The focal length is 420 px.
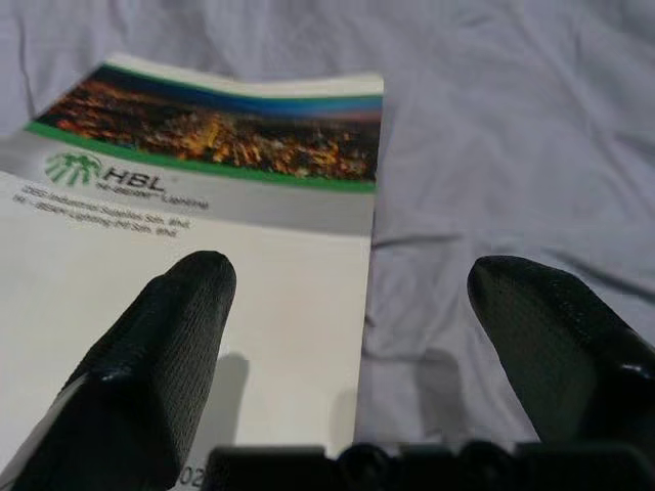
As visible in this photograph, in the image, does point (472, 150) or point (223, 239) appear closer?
point (223, 239)

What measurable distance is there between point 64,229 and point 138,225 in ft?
0.101

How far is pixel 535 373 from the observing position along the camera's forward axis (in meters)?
0.076

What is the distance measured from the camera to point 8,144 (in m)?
0.216

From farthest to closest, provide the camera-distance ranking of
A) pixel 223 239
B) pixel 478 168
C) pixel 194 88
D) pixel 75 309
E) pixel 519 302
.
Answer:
pixel 194 88, pixel 478 168, pixel 223 239, pixel 75 309, pixel 519 302

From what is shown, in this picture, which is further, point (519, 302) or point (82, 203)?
point (82, 203)

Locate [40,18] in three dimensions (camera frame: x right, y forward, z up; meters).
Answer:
(-0.249, 0.356, 0.193)

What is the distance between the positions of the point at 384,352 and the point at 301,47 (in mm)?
248

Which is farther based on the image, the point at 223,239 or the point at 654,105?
the point at 654,105

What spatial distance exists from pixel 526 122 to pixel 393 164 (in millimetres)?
82

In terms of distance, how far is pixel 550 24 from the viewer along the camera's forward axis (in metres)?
0.285

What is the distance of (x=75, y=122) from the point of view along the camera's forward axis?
0.789 feet

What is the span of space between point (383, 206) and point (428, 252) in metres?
0.042

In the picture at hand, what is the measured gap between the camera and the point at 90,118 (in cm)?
24.6

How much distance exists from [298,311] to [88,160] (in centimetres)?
15.0

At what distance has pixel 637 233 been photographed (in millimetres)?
175

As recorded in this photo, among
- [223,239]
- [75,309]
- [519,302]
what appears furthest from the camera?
[223,239]

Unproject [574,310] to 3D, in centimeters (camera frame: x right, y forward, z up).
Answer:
(4.1, 6.9, -1.2)

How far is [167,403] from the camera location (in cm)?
6.3

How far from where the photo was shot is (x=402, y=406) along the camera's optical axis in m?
0.134

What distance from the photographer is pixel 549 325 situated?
71 mm

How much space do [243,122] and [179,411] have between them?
8.53 inches

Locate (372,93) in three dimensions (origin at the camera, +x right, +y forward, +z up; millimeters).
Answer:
(29, 269, 96)
